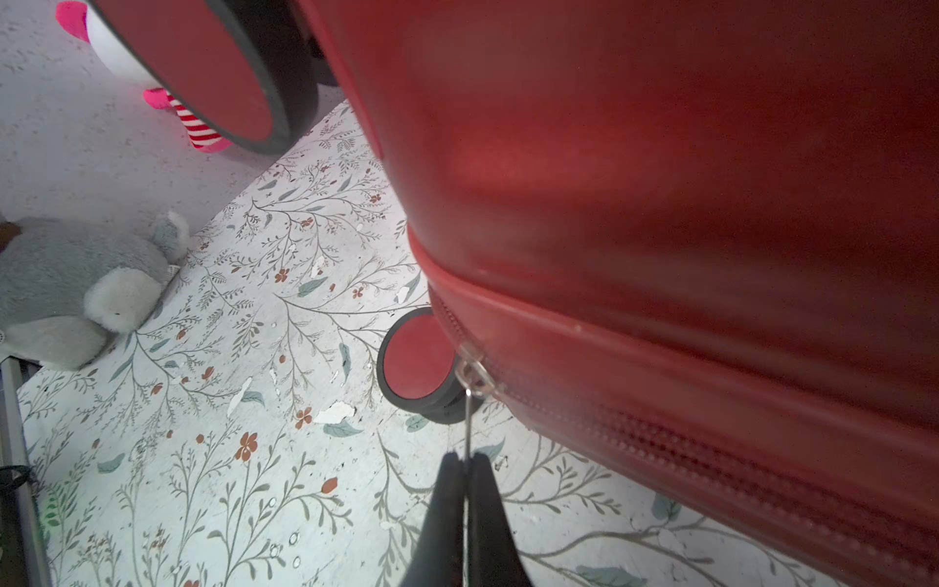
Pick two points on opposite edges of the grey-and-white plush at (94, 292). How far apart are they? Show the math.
Actual size ≈ 13.2 cm
Opposite edges: (91, 224), (97, 354)
Size in pixels = sqrt((97 - 91)^2 + (354 - 224)^2) = 130 px
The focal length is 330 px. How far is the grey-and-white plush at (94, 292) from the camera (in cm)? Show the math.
Distance = focal length * actual size / size in pixels = 330 * 13.2 / 130 = 33.5 cm
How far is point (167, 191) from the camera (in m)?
0.507
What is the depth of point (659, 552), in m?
0.146
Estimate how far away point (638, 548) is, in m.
0.148
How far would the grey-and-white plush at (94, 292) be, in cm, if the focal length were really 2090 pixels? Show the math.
Distance = focal length * actual size / size in pixels = 2090 * 13.2 / 130 = 212.2 cm
